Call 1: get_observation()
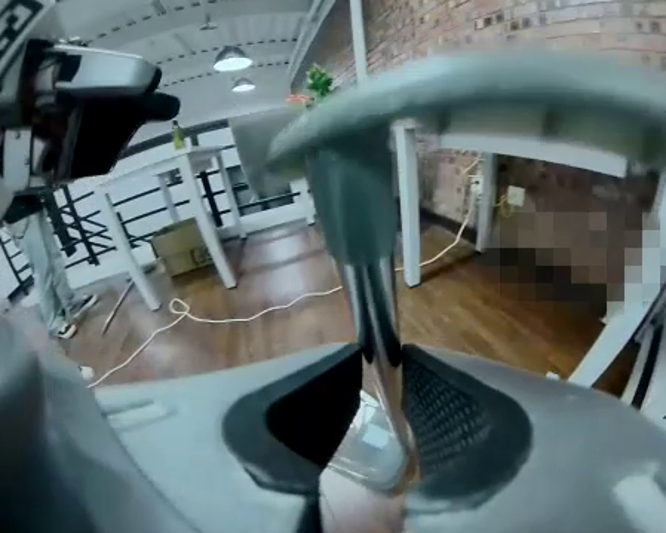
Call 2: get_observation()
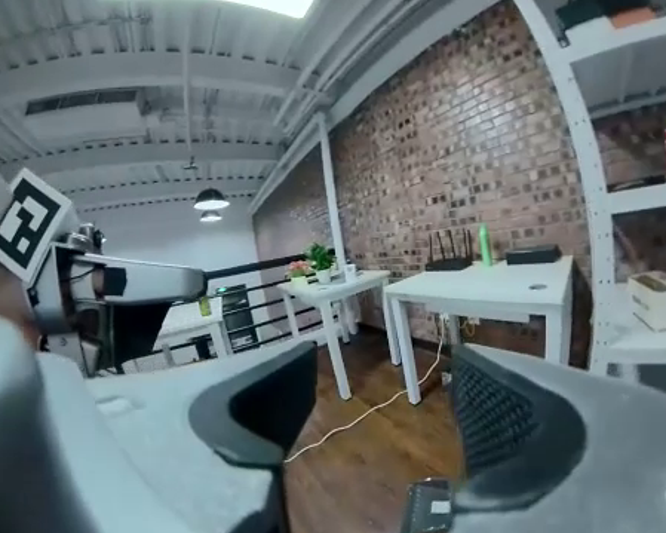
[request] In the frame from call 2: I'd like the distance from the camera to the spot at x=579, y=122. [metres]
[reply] 0.27 meters
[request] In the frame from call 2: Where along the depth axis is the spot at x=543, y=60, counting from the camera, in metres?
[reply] 0.52 meters
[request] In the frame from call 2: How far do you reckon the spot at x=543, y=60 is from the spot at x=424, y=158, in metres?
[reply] 0.97 meters
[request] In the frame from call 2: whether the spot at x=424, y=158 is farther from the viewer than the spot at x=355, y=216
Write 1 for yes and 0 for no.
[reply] 0
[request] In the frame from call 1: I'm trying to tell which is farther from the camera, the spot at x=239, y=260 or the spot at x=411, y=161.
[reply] the spot at x=239, y=260
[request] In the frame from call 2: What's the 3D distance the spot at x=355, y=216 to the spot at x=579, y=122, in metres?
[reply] 2.02 meters
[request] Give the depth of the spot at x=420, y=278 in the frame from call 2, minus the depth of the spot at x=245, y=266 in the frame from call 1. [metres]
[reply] -0.30 meters
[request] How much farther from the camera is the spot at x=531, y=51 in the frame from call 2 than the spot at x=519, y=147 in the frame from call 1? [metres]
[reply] 0.22 meters
